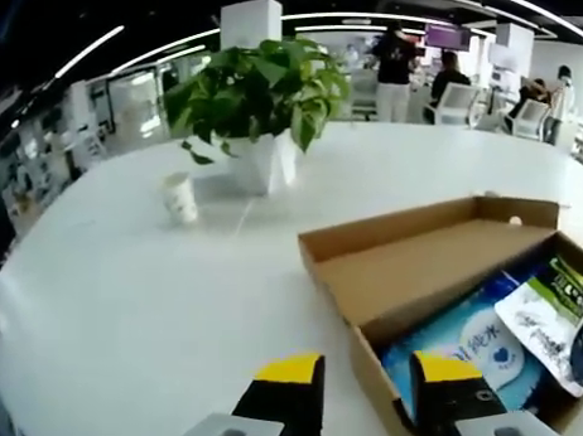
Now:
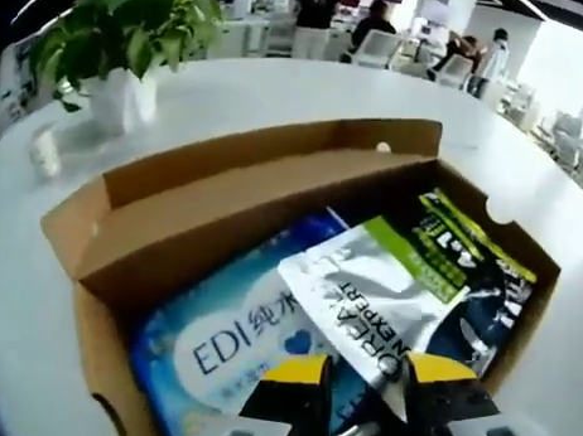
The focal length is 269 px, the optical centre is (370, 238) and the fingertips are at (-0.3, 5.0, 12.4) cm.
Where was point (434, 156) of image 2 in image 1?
[555, 229]
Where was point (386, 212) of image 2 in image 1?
[535, 273]
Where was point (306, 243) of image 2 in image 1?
[499, 295]
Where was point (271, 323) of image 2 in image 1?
[483, 345]
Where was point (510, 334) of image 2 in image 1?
out of view
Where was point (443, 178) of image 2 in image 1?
[562, 245]
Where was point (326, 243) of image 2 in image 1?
[512, 294]
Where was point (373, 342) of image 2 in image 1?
[547, 348]
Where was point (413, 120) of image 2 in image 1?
[537, 201]
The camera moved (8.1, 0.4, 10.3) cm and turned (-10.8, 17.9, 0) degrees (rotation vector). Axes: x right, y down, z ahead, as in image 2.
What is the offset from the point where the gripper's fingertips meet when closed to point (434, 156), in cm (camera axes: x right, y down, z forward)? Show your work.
Same point in image 1: (555, 229)
Lens distortion: too large to triangulate
Depth by eye ≈ 24.0 cm
Right of the camera ≈ 6.1 cm
Down from the camera ≈ -7.7 cm
Offset = (right, down, depth) - fingertips = (6.1, -7.7, 24.0) - (-0.3, 5.0, 12.4) = (6.4, -12.7, 11.6) cm
If I closed now, would that point be between the fingertips? no
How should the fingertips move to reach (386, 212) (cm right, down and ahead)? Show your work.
Same point in image 1: (535, 273)
Lens distortion: too large to triangulate
Depth by eye ≈ 19.2 cm
Right of the camera = (x - centre x) · depth / focal length = (386 - 370) · 19.2 / 269 = 1.1 cm
Down from the camera = (y - centre y) · depth / focal length = (212 - 238) · 19.2 / 269 = -1.9 cm
Offset = (right, down, depth) - fingertips = (1.1, -1.9, 19.2) - (-0.3, 5.0, 12.4) = (1.4, -6.9, 6.8) cm
If I closed now, would that point be between the fingertips? no
